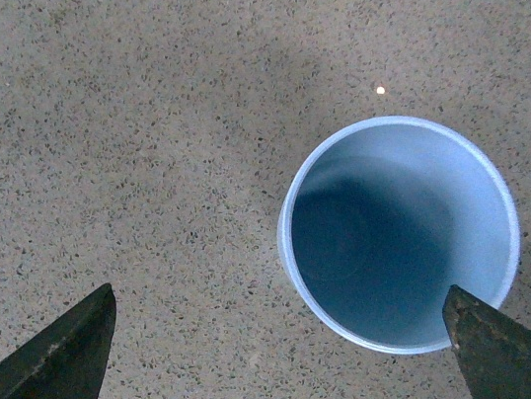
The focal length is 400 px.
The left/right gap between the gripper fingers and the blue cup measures 3 inches right.
